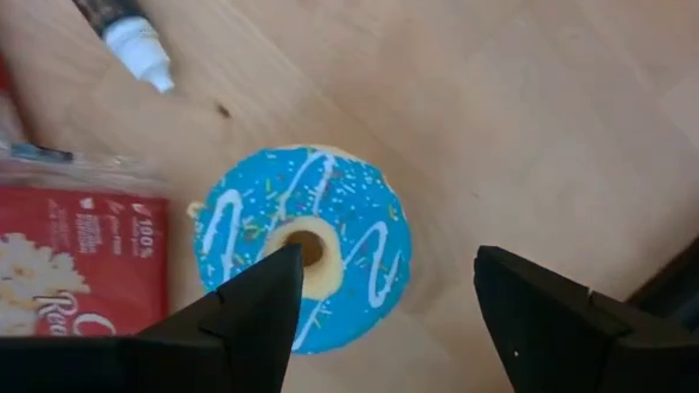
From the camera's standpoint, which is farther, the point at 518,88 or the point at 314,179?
the point at 518,88

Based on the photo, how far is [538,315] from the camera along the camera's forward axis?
7.5 cm

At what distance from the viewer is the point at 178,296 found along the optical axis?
0.175 m

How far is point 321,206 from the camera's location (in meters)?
0.132

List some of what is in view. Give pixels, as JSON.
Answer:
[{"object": "blue-iced doughnut", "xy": [306, 247]}]

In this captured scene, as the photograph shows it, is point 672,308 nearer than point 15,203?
No

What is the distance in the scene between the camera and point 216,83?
0.514 ft

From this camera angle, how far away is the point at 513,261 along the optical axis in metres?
0.092

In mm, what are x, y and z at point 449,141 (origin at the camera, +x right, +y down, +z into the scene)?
(43, -24, 164)

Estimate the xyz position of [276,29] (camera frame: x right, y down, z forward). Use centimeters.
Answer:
(-2.9, -6.7, 15.3)

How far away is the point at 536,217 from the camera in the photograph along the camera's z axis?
0.173m

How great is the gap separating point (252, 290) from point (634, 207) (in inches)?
7.03

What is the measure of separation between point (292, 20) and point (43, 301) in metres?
0.156

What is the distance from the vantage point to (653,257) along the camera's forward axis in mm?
178

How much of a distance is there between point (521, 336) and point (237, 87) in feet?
0.443

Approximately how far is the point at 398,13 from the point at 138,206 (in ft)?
0.430

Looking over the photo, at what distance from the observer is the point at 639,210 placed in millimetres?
173

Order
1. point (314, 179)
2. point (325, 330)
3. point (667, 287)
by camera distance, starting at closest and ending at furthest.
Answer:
point (314, 179) < point (325, 330) < point (667, 287)
